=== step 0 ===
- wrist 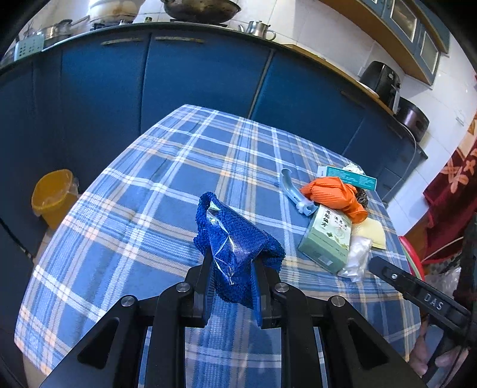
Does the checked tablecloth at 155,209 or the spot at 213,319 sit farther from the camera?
Probably the checked tablecloth at 155,209.
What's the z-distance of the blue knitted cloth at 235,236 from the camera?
107 millimeters, roughly.
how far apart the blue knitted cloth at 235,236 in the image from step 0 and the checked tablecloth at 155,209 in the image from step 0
Just about 112 millimeters.
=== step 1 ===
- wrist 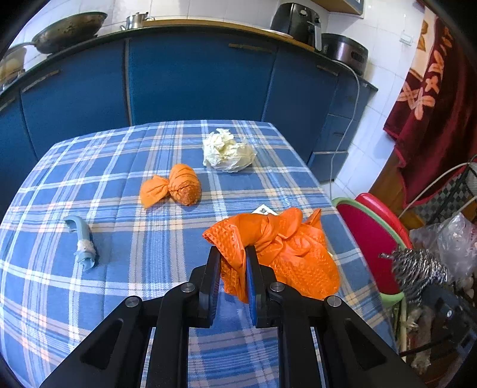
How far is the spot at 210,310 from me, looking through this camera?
I'd say 71 millimeters.
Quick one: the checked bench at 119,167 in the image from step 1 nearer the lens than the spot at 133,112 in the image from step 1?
yes
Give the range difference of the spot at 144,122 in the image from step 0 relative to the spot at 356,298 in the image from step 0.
It's 386 millimeters deeper.
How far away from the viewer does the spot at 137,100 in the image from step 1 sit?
It's 416 millimeters away.
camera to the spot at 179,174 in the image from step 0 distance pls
The depth is 227 millimeters.
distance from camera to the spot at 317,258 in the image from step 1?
Around 126 millimeters.
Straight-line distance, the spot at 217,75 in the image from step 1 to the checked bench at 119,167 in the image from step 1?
~425 millimeters
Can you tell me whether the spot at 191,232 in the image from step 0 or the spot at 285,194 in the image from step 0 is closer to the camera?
That would be the spot at 191,232 in the image from step 0.
